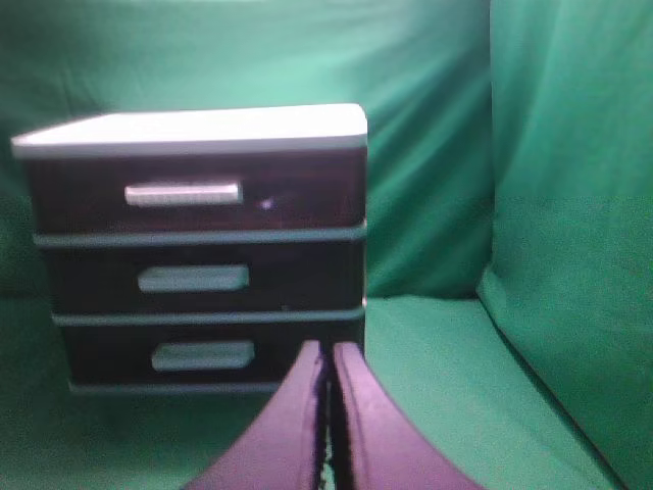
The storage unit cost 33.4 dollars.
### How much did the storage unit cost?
33.4 dollars

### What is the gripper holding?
Nothing

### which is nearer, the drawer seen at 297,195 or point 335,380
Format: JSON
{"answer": "point 335,380"}

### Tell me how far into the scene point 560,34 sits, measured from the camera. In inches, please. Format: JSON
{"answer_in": 19.2}

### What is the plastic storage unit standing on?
The storage unit is standing on a green cloth.

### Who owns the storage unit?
Can't tell from the photo

